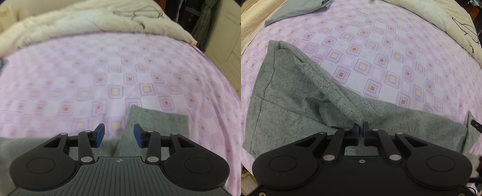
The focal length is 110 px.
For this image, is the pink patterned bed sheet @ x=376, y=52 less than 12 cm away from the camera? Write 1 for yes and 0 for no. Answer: 0
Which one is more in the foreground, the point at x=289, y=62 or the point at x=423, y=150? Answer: point at x=423, y=150
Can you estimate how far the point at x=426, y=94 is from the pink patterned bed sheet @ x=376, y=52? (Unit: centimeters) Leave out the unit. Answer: 16.6
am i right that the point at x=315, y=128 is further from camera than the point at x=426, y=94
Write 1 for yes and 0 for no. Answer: 0
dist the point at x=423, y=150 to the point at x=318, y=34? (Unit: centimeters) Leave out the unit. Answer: 35.4
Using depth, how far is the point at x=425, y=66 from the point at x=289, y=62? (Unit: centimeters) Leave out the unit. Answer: 34.3
